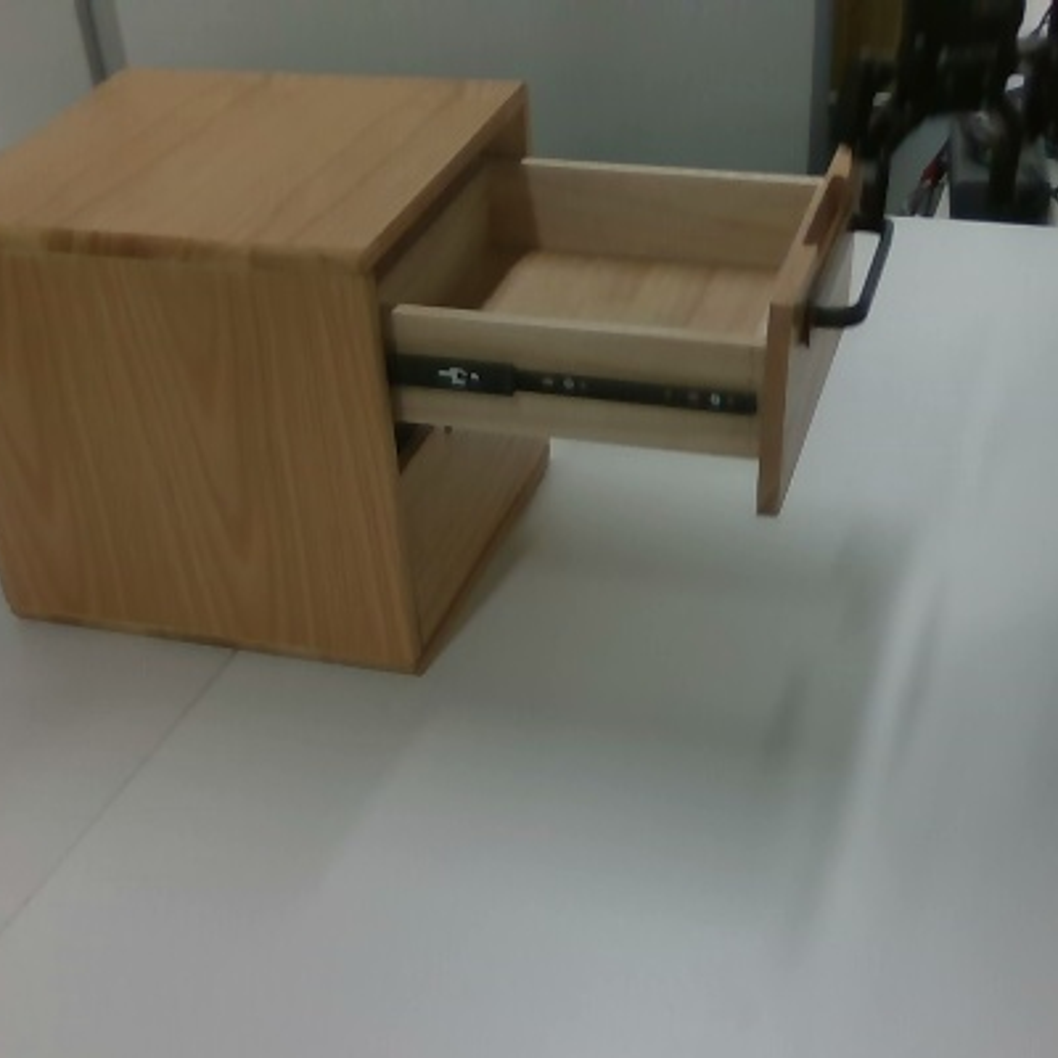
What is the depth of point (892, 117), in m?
1.019
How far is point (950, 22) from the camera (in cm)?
96.7
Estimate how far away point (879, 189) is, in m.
1.034
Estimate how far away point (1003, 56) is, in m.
1.008
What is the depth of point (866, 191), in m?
1.037
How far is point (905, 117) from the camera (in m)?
1.007
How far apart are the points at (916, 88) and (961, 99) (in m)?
0.034
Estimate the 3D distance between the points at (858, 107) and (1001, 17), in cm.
9.5
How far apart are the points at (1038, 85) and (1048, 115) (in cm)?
2.0
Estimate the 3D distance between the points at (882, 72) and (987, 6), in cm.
7.1
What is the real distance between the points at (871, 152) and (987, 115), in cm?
8.7
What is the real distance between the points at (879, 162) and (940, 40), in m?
0.080
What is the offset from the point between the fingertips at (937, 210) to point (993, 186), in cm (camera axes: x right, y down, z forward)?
3.9, -1.8, 0.8
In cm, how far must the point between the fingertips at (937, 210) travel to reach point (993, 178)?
4.5
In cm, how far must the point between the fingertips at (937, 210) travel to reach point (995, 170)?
4.7
